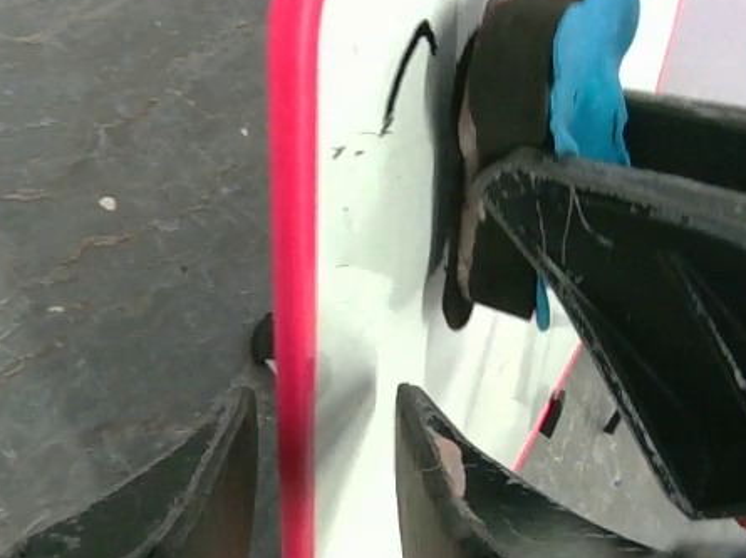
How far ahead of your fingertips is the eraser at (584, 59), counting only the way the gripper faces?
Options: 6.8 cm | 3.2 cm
3.2 cm
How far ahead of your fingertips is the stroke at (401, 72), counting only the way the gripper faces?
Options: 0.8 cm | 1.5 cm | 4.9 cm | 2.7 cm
2.7 cm
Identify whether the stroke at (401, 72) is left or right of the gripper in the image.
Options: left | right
right
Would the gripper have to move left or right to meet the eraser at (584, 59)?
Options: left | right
right
